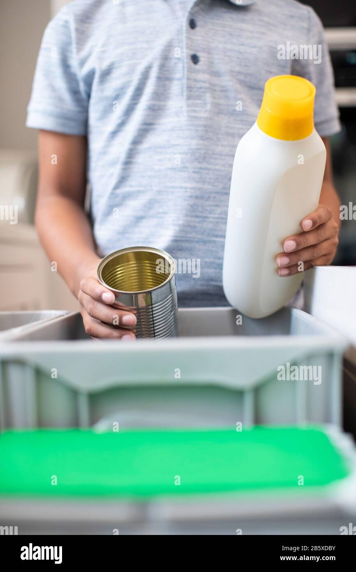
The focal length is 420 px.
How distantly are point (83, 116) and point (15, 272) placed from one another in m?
1.26

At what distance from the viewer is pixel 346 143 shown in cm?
143

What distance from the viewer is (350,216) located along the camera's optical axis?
1411 millimetres

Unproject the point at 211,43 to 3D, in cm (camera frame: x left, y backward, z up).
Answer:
(-6, -70, 41)

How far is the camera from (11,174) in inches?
73.7

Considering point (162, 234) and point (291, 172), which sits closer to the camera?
point (291, 172)

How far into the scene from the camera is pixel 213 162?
27.4 inches

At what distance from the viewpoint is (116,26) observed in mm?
701

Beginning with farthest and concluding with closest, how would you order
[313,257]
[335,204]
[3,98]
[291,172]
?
[3,98], [335,204], [313,257], [291,172]

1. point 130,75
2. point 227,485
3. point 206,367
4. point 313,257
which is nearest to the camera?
point 227,485

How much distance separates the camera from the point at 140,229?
0.71 meters

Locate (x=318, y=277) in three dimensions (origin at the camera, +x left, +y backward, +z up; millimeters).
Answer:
(-168, -499, 11)

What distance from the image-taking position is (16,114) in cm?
205

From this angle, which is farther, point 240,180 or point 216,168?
point 216,168

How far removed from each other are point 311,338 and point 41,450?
0.73 feet

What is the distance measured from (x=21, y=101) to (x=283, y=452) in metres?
2.19

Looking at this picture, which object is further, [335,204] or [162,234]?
[335,204]

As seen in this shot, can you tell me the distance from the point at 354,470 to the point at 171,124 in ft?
1.92

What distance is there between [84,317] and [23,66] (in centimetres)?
193

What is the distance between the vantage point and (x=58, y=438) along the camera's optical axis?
1.04ft

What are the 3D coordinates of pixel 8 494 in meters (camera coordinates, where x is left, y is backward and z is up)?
(0.11, -0.26, -0.13)

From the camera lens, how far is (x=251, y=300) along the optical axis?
0.51 m

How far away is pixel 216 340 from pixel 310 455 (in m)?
0.10
